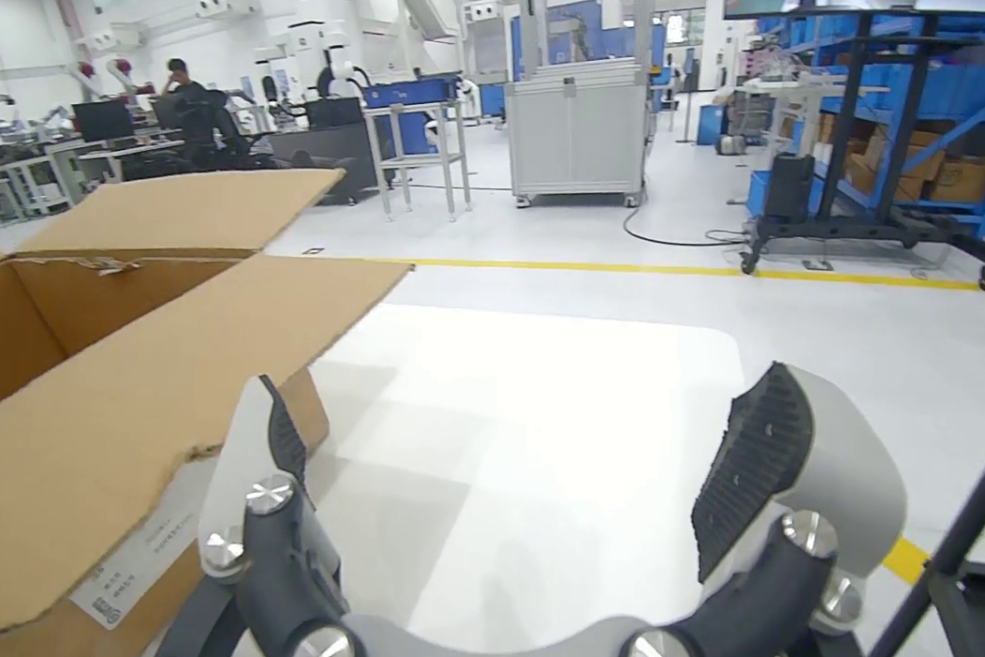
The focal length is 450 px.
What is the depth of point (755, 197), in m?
2.519
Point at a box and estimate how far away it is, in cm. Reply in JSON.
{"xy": [962, 182], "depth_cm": 216.9}
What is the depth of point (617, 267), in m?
2.142
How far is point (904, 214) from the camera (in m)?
1.982
